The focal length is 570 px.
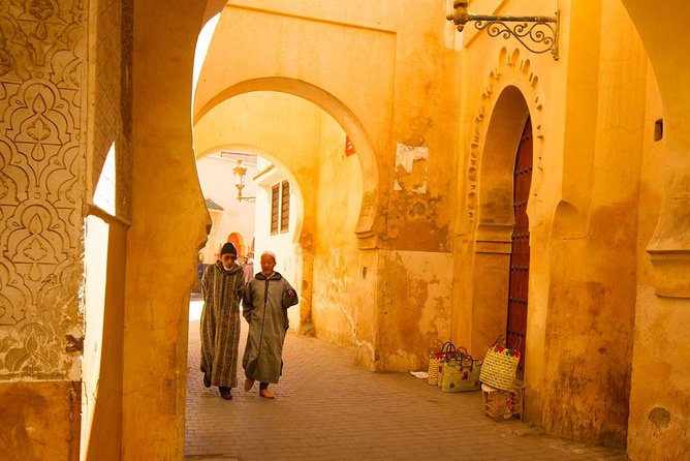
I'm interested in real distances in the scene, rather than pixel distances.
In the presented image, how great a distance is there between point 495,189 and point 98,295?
570 centimetres

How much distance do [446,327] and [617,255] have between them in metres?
3.32

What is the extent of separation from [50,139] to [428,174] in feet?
20.6

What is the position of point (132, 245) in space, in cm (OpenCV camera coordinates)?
(-112, 8, 301)

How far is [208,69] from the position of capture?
693 cm

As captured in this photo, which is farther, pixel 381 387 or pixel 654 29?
pixel 381 387

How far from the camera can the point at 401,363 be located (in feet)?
25.6

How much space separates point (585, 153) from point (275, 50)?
13.6 feet

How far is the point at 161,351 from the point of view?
3.07 m

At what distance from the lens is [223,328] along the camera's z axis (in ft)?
20.6

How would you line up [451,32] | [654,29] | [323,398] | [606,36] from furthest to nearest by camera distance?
[451,32] → [323,398] → [606,36] → [654,29]

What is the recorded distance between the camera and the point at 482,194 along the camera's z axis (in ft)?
23.7

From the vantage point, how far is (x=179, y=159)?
3066 millimetres

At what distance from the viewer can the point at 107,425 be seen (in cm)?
264

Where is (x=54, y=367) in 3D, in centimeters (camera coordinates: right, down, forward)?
(-107, 50, 209)

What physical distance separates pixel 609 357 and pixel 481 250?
2.44 meters

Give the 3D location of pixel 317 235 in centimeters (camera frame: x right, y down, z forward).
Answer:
(-61, 10, 1266)

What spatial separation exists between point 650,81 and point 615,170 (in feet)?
2.52

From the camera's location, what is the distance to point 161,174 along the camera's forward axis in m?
3.04

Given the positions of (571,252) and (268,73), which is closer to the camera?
(571,252)

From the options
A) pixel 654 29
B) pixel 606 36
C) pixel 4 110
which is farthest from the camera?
pixel 606 36

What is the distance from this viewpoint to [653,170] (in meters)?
4.64

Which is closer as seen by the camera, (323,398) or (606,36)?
(606,36)
